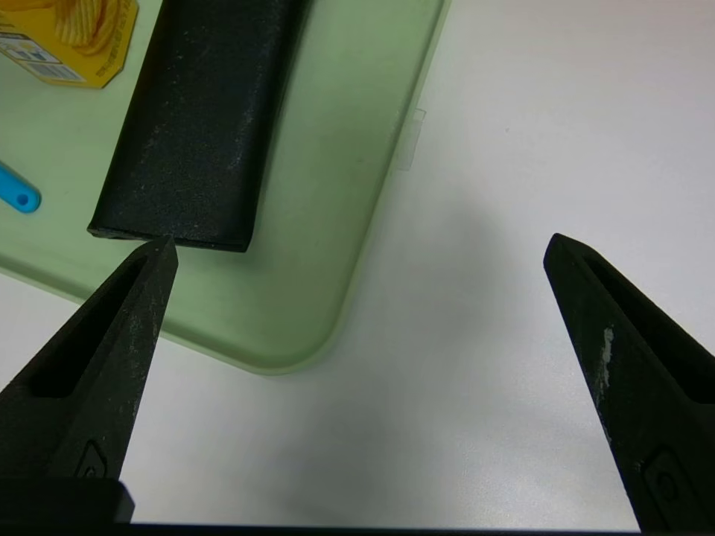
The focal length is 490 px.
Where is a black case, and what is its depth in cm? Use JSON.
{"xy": [189, 161], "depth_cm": 20.8}
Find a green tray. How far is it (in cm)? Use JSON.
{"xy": [258, 300], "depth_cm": 23.0}
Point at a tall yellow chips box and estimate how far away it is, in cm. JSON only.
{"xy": [60, 36], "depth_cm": 22.8}
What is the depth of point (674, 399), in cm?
7.1
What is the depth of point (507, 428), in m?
0.199
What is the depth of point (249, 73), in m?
0.211
